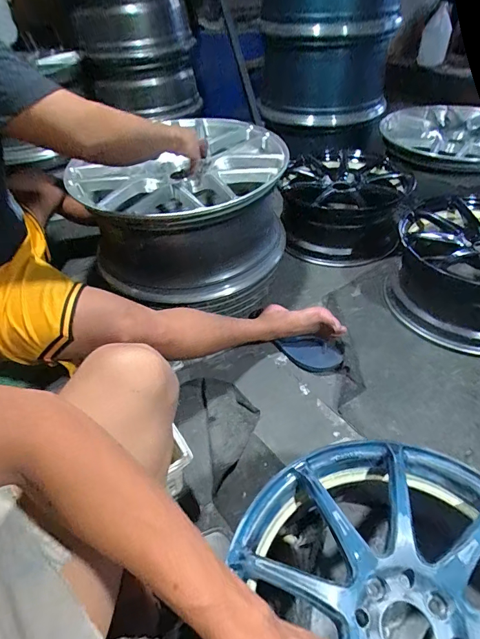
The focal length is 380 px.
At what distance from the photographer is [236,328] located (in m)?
0.86

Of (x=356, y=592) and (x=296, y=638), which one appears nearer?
(x=296, y=638)

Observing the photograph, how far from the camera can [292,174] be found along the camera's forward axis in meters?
1.34

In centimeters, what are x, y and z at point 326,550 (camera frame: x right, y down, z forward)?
(14.7, 39.3, 64.7)

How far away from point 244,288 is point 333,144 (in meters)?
1.03

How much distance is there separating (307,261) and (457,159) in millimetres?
592

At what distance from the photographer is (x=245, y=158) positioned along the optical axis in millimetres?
1017

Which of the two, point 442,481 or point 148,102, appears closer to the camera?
point 442,481

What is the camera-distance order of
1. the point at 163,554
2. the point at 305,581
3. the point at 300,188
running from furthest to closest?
the point at 300,188, the point at 305,581, the point at 163,554

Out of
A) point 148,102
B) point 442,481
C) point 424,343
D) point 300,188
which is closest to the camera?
point 442,481

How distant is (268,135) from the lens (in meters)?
1.06

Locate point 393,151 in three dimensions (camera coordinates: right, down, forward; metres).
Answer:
(0.533, -0.586, 1.323)

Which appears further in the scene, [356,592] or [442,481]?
[442,481]

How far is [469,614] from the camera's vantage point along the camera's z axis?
43.2cm

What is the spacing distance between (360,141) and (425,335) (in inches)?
39.32

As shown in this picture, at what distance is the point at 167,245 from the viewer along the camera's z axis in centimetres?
88.9

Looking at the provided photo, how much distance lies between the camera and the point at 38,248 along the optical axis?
42.12 inches

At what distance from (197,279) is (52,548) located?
2.217ft

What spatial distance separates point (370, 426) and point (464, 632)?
15.81 inches

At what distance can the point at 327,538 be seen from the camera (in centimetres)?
65.0

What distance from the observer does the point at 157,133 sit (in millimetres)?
746

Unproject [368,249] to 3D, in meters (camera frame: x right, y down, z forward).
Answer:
(0.416, -0.227, 1.230)

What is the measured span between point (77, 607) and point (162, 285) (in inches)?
28.30
